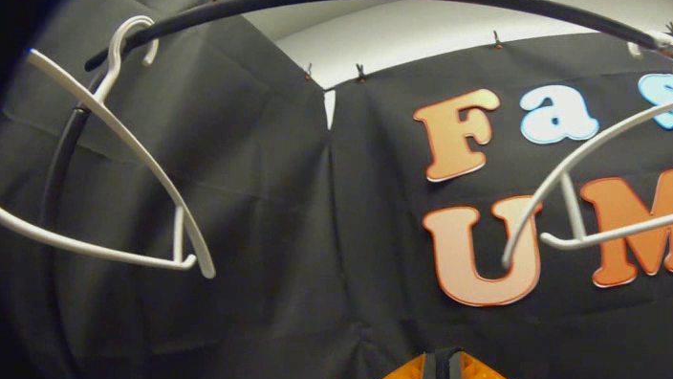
Q: the depth at point 502,202? Measure in cm.
A: 69.4 centimetres
Q: Which one is more in the foreground, point 620,47 or point 630,242?
A: point 630,242
Q: Less than 30 centimetres between the lens and point 488,359?
A: no
